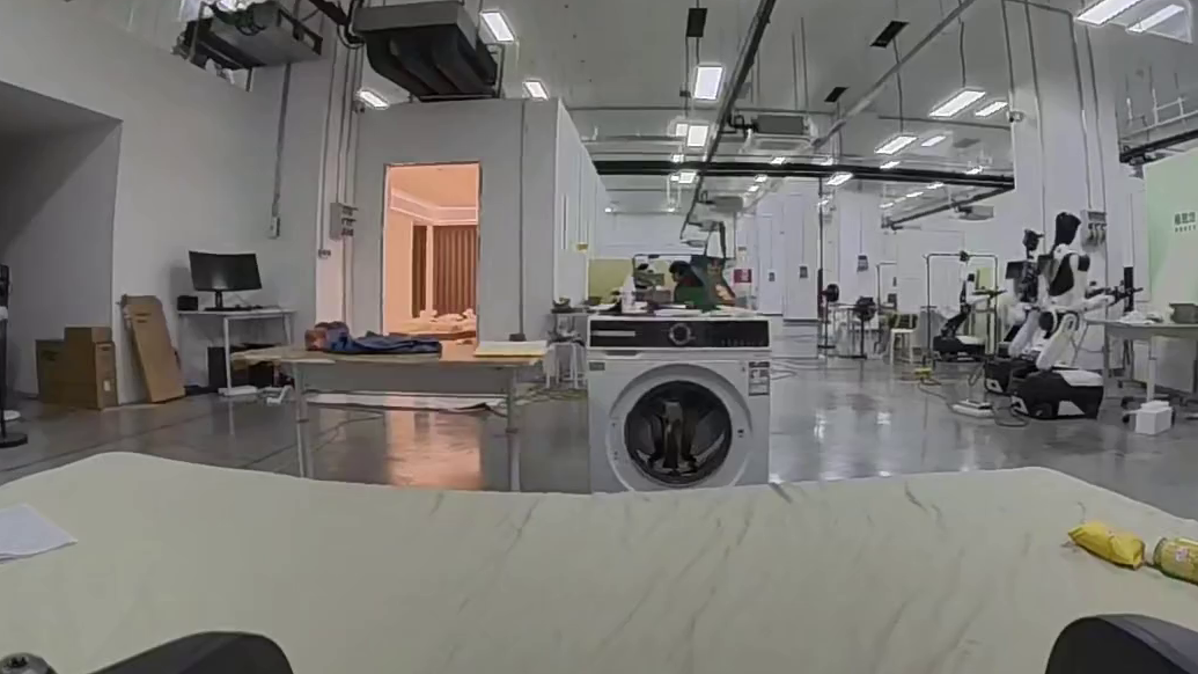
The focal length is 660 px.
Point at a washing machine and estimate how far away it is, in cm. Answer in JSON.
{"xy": [675, 381], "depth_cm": 212.7}
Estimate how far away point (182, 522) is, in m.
0.772
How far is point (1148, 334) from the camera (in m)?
4.110
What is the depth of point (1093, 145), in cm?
641.0
